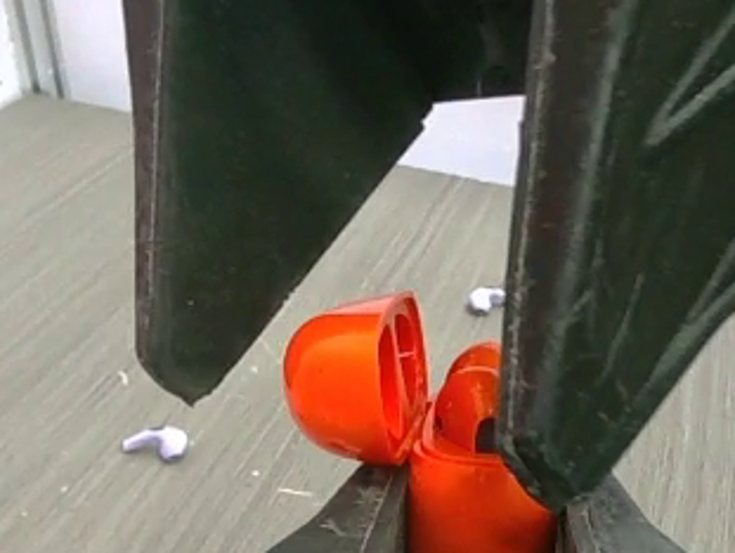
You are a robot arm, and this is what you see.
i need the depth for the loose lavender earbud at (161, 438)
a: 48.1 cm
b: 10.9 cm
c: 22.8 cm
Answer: a
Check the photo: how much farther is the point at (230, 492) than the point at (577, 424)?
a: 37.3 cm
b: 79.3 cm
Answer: a
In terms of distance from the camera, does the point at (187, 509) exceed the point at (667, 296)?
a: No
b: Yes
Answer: b
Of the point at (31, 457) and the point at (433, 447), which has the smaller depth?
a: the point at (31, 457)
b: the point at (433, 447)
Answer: b
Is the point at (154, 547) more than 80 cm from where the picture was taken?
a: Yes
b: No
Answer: b
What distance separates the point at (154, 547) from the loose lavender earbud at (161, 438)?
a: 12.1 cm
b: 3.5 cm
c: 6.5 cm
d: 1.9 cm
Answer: c
